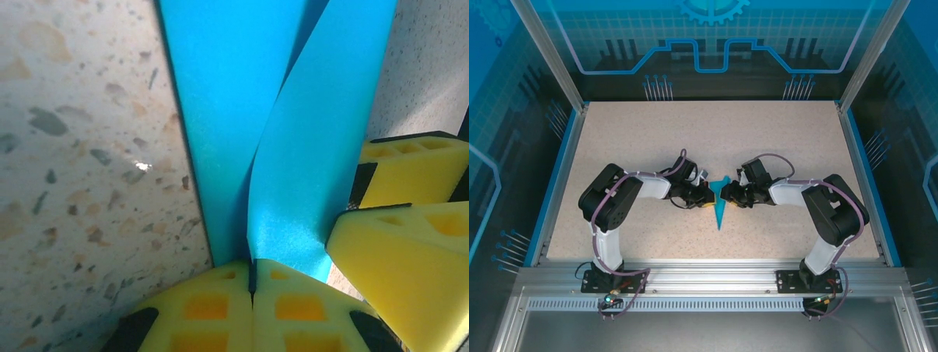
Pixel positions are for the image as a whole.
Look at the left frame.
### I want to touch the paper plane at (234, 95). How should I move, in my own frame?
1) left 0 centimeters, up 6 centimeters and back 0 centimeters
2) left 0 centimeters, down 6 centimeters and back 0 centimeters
1

